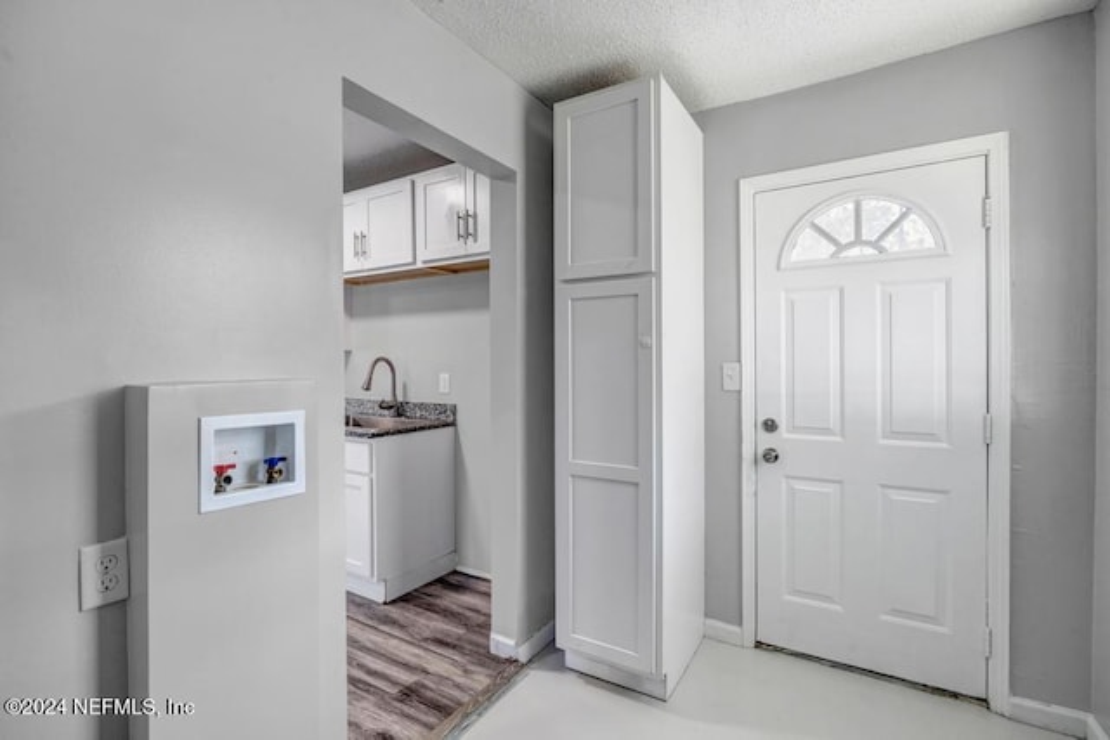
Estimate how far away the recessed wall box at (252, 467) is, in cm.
122.0
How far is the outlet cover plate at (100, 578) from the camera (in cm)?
104.0
